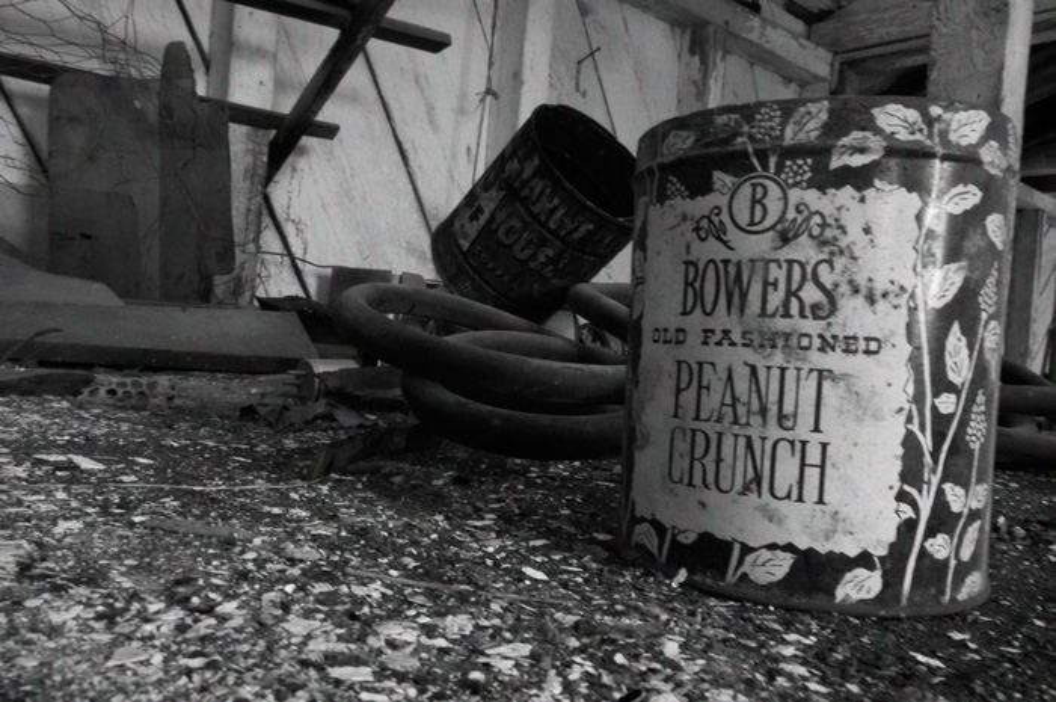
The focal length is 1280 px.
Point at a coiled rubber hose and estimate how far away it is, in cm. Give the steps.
Pixel: (494, 375)
Edge pixels: (334, 308), (620, 429)
Size in the image = sqrt((620 - 334)^2 + (429 - 308)^2) = 311 px
Actual size ≈ 15.5 cm
Depth = focal length * actual size / size in the image = 1280 * 15.5 / 311 = 63.8 cm
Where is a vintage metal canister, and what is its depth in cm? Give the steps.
Pixel: (821, 351)
Edge pixels: (807, 604), (834, 101)
Size in the image = sqrt((834 - 807)^2 + (604 - 101)^2) = 504 px
Actual size ≈ 17.6 cm
Depth = focal length * actual size / size in the image = 1280 * 17.6 / 504 = 44.7 cm
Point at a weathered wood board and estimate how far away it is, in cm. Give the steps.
Pixel: (192, 184)
Edge pixels: (183, 46), (198, 299)
Size in the image = sqrt((198 - 183)^2 + (299 - 46)^2) = 253 px
Actual size ≈ 23.2 cm
Depth = focal length * actual size / size in the image = 1280 * 23.2 / 253 = 117.4 cm
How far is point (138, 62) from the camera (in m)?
1.177
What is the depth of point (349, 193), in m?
1.367
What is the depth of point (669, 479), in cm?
46.6
